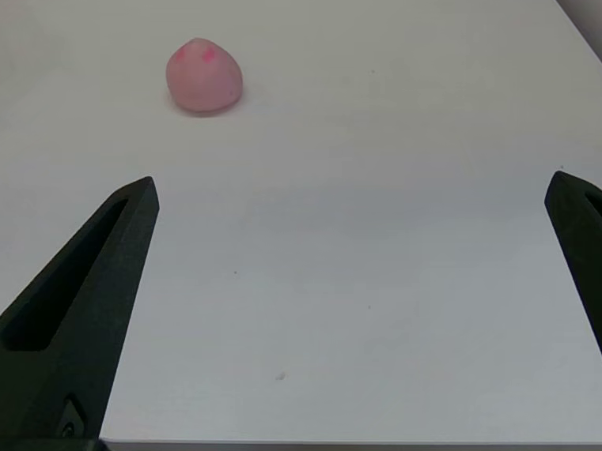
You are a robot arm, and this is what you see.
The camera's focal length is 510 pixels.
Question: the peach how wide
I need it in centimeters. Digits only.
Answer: 6.2

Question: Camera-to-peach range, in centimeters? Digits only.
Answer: 41.4

